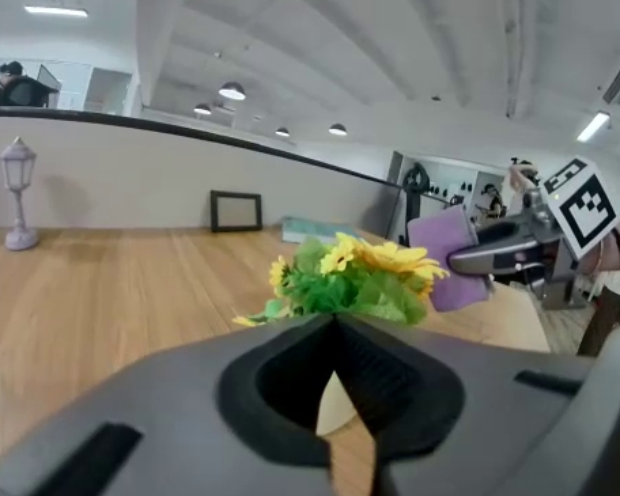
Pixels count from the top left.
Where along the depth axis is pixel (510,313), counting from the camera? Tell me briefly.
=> Roughly 1.2ft.
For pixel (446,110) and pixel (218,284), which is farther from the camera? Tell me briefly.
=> I think pixel (446,110).
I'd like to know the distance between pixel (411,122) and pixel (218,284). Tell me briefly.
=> Close to 19.3ft.
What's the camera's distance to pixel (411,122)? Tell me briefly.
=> 14.2ft or so.
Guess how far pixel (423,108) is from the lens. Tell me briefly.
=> I'd estimate 13.0ft.
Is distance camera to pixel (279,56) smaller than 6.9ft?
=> no
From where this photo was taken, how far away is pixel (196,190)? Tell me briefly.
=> That's 1.6ft.
